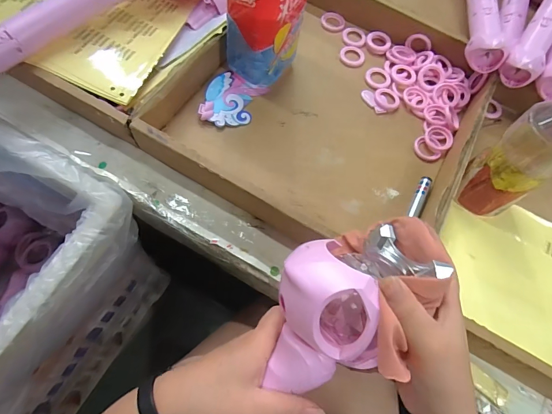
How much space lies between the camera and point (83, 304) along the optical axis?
41.2 centimetres

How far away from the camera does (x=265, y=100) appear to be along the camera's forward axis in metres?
0.486

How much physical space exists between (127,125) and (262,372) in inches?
11.34

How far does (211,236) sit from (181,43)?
25.6cm

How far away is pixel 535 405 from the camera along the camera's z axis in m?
0.375

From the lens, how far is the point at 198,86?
0.482 metres

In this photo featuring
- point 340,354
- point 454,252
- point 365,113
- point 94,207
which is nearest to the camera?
point 340,354

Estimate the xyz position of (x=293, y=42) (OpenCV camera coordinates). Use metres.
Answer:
(0.023, -0.213, 0.461)

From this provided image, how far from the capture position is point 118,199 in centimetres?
38.5

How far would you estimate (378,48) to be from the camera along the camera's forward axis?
1.762ft

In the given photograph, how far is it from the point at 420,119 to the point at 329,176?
159mm

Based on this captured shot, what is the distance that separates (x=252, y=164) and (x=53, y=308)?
0.262m

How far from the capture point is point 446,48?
0.506 m

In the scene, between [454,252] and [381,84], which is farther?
[381,84]

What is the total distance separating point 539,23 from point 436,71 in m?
0.130

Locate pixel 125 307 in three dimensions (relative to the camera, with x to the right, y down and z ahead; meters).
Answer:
(-0.267, 0.178, 0.633)

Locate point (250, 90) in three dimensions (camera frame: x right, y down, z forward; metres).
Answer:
(-0.035, -0.160, 0.489)

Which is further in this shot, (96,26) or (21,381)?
(96,26)

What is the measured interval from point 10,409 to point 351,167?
47.9cm

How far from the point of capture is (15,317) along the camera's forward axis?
335mm

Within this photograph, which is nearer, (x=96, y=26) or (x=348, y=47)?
(x=96, y=26)

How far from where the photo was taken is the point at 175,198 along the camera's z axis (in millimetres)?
425

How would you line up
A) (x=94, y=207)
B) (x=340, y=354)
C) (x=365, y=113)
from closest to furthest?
(x=340, y=354) < (x=94, y=207) < (x=365, y=113)
